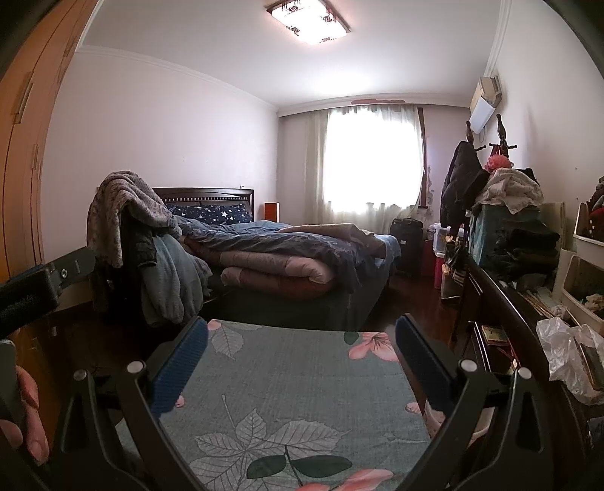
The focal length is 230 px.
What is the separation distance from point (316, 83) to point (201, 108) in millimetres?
1621

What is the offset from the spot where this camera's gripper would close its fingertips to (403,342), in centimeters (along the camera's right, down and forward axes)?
(4.7, 0.8, -3.0)

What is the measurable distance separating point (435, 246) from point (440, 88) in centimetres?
218.9

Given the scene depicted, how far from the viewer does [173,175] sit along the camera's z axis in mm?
2230

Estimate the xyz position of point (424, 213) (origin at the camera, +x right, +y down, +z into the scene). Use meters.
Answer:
(1.719, -0.532, 2.949)

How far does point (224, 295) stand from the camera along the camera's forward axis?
1114mm

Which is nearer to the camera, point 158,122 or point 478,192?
point 478,192

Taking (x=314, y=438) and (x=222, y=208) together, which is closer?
(x=314, y=438)

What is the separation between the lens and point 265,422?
34.3 cm

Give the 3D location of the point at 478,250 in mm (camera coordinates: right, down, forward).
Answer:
(969, -1, 1017)

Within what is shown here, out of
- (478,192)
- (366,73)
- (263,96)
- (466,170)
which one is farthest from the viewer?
(263,96)

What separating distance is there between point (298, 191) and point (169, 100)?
2.495 metres

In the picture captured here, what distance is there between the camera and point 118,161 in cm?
159.9

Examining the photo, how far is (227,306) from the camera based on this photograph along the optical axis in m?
1.112

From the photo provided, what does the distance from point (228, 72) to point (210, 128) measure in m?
0.820

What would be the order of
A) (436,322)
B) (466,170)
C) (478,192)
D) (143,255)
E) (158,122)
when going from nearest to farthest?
(143,255)
(478,192)
(466,170)
(436,322)
(158,122)

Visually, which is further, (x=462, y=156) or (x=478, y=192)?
(x=462, y=156)

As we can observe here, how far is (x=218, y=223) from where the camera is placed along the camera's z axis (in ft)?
7.827

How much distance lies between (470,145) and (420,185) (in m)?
1.467

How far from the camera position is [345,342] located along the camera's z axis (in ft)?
2.075

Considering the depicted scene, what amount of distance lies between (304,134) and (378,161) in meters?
1.362

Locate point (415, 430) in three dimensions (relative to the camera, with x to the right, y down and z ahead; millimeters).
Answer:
(211, 337, 300)

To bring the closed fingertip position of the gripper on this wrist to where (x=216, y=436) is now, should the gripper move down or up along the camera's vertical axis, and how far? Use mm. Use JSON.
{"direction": "down", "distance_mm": 295}

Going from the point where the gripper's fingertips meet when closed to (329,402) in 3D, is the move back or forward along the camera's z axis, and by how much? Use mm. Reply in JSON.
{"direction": "forward", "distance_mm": 273}

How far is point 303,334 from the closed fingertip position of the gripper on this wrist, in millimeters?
591

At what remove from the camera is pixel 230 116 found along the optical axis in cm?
278.5

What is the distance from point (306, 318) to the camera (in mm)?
908
